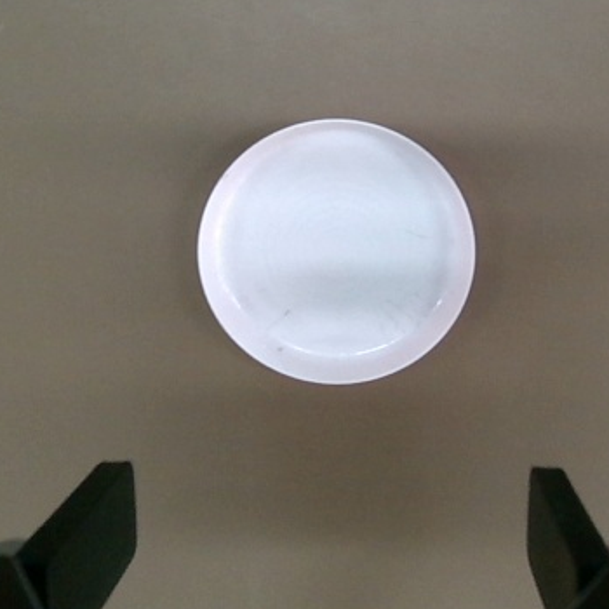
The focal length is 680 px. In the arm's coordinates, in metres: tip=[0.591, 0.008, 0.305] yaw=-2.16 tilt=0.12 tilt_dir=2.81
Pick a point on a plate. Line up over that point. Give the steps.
Plate: pixel (336, 247)
Spot straight below the gripper: (347, 221)
Gap right in the picture ≈ -0.008 m
Gap up in the picture ≈ -0.019 m
Picture right, in the arm's axes = (cos(yaw), sin(yaw)) = (cos(-2.16), sin(-2.16)) = (-0.556, -0.831)
Picture up, in the arm's axes = (-sin(yaw), cos(yaw)) = (0.831, -0.556)
Move = gap right × picture right + gap up × picture up = -0.008 × (-0.556, -0.831) + (-0.019) × (0.831, -0.556) = (-0.011, 0.017) m
Goal = tip + move = (0.591, 0.008) + (-0.011, 0.017) = (0.580, 0.025) m
Distance to move = √((-0.011)² + 0.017²) = 0.02025 m
Lined up already (within 0.02 m)? 0.02025 ≥ 0.02, so no
